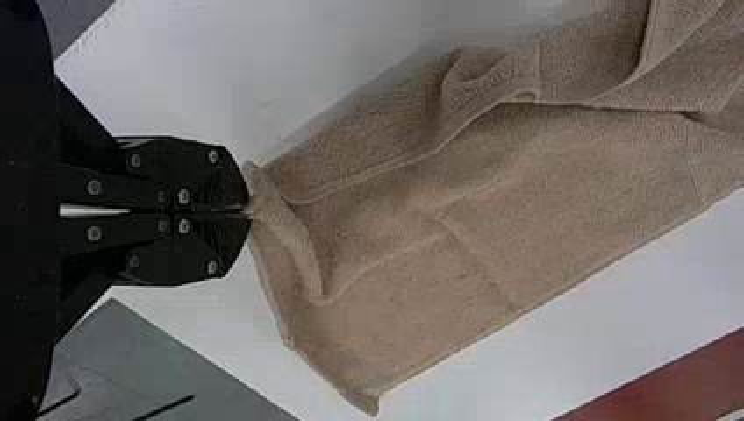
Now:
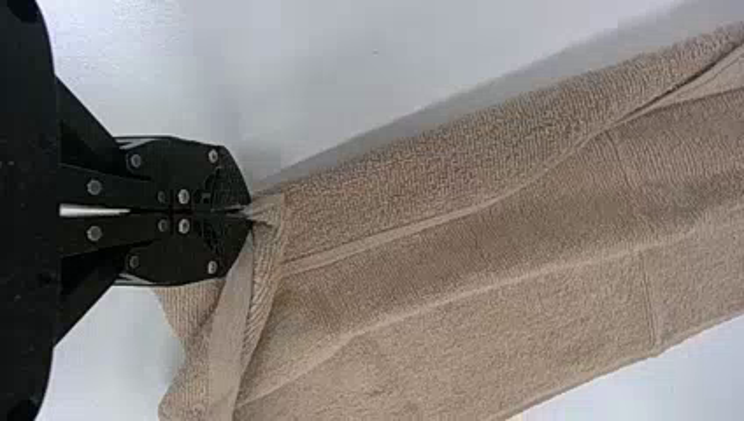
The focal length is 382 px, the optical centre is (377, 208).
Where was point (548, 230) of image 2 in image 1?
out of view
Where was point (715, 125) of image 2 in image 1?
out of view
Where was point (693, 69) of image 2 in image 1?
out of view
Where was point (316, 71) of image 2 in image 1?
out of view
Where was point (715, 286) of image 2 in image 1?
out of view
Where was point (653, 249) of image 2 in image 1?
out of view
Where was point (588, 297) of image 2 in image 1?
out of view
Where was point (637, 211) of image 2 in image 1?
out of view
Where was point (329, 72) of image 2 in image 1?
out of view
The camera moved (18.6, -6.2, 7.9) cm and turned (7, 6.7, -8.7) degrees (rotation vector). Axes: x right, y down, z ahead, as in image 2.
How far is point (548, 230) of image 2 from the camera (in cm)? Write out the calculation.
In image 1: out of view, so can't triangulate
Depth: about 23.6 cm
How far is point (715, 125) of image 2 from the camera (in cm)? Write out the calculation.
In image 1: out of view, so can't triangulate
Depth: about 24.5 cm
